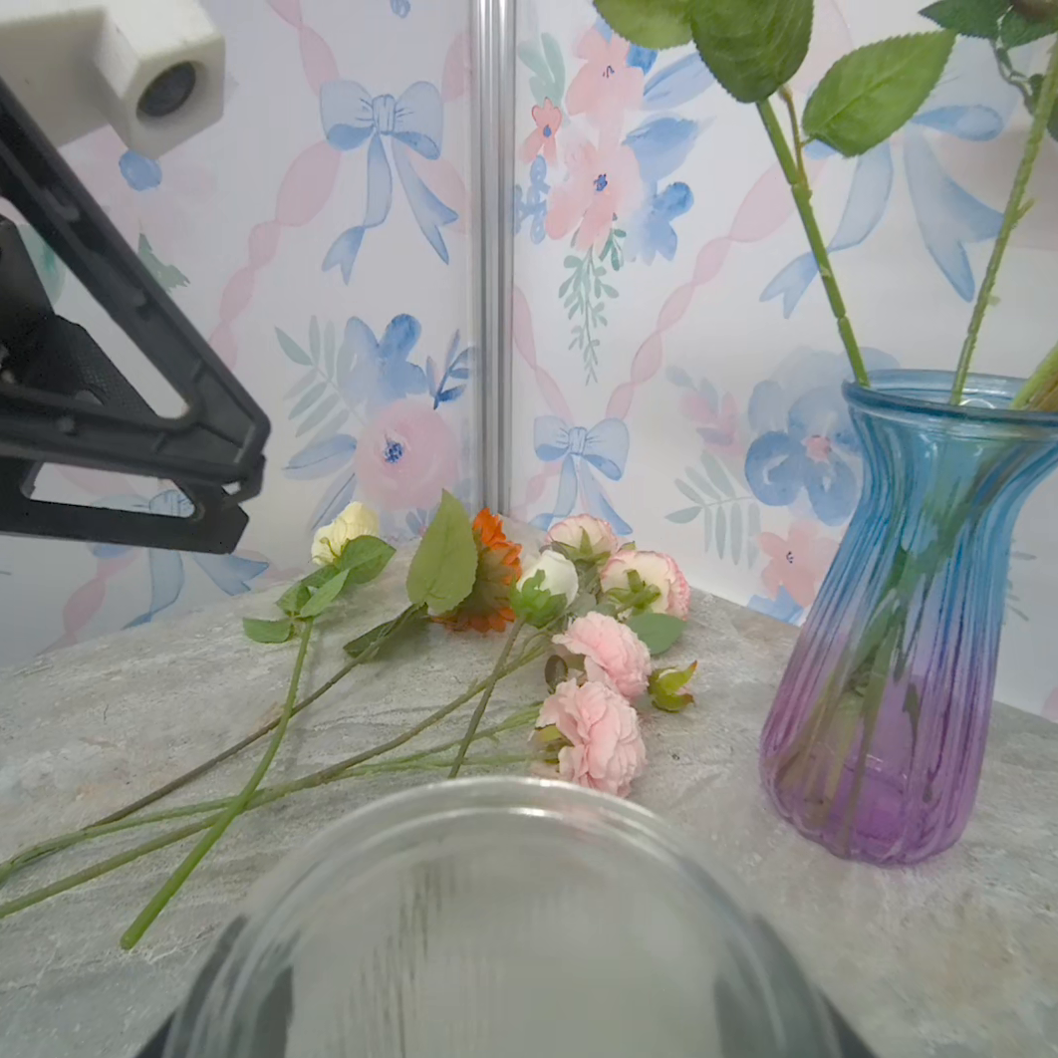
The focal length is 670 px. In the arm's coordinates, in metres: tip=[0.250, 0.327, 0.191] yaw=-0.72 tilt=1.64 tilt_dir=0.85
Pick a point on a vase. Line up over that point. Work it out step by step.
Vase: at (885, 699)
Where the gripper would land: (497, 980)
Gap right in the picture ≈ 0.193 m
Gap up in the picture ≈ 0.217 m
Picture right, in the arm's axes = (cos(yaw), sin(yaw)) = (cos(-0.72), sin(-0.72)) = (0.752, -0.659)
Picture up, in the arm's axes = (-sin(yaw), cos(yaw)) = (0.659, 0.752)
Move = gap right × picture right + gap up × picture up = 0.193 × (0.752, -0.659) + 0.217 × (0.659, 0.752) = (0.288, 0.036) m
Goal = tip + move = (0.250, 0.327) + (0.288, 0.036) = (0.538, 0.363) m
Length of the move = √(0.288² + 0.036²) = 0.290 m
Lined up before the move (within 0.02 m)? 0.290 ≥ 0.02, so no
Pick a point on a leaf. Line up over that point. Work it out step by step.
Leaf: at (878, 85)
Where the gripper would land: (497, 980)
Gap right in the picture ≈ 0.143 m
Gap up in the picture ≈ 0.232 m
Picture right, in the arm's axes = (cos(yaw), sin(yaw)) = (cos(-0.72), sin(-0.72)) = (0.752, -0.659)
Picture up, in the arm's axes = (-sin(yaw), cos(yaw)) = (0.659, 0.752)
Move = gap right × picture right + gap up × picture up = 0.143 × (0.752, -0.659) + 0.232 × (0.659, 0.752) = (0.260, 0.080) m
Goal = tip + move = (0.250, 0.327) + (0.260, 0.080) = (0.510, 0.407) m
Length of the move = √(0.260² + 0.080²) = 0.272 m
Lined up before the move (within 0.02 m)? 0.272 ≥ 0.02, so no
